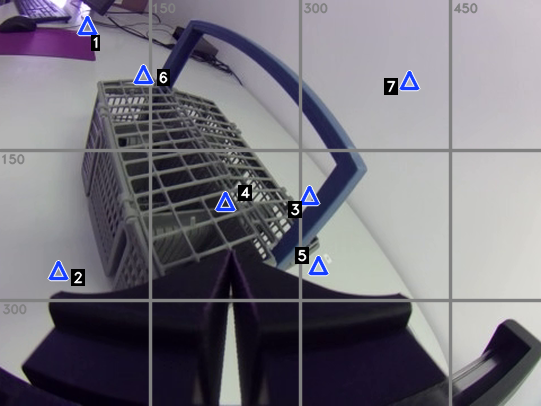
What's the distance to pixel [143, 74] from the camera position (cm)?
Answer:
50.6 cm
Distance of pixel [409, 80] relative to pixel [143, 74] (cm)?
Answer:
67.2 cm
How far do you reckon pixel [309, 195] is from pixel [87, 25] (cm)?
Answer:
89.4 cm
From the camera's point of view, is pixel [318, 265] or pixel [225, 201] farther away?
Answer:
pixel [318, 265]
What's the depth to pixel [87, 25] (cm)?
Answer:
53.4 cm
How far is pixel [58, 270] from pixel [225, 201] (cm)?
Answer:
17.0 cm
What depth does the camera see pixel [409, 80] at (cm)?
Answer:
54.0 cm
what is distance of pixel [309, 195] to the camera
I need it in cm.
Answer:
57.0 cm
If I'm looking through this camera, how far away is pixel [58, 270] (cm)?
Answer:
16.4 cm
